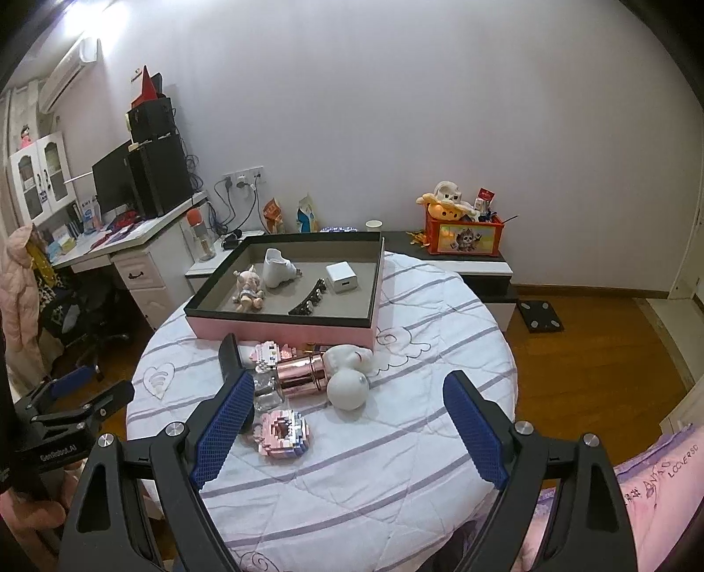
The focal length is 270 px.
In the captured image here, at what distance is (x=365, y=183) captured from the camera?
1.204 m

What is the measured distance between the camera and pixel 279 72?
34.34 inches

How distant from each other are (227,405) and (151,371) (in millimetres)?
370

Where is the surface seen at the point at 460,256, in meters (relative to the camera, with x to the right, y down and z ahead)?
(0.493, -0.197, 1.100)

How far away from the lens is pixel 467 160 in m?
1.057

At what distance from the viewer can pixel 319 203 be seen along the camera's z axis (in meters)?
1.290

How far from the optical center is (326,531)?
177 millimetres

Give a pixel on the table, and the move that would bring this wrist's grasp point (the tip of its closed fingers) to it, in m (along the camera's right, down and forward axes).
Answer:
(397,440), offset (0.050, 0.104, 0.117)

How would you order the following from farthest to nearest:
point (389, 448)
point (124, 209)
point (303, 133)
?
1. point (124, 209)
2. point (303, 133)
3. point (389, 448)

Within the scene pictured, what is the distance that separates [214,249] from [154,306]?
427 mm

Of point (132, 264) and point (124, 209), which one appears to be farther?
point (124, 209)

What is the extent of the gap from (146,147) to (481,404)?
1.396 m

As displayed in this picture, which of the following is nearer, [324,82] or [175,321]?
[175,321]

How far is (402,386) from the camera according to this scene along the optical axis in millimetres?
298

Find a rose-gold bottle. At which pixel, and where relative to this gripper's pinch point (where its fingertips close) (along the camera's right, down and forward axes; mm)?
(301, 373), offset (-51, 42, 157)

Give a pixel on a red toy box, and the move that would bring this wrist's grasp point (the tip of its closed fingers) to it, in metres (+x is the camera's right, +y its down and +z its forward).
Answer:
[464, 235], offset (0.496, -0.317, 0.918)

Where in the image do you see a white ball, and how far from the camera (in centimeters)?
(349, 388), 26.5 centimeters

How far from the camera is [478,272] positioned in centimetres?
100.0

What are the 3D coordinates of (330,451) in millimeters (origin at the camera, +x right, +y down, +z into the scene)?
(-17, 151, 244)

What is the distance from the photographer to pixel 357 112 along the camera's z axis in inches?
38.94

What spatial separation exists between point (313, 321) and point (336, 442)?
143 mm
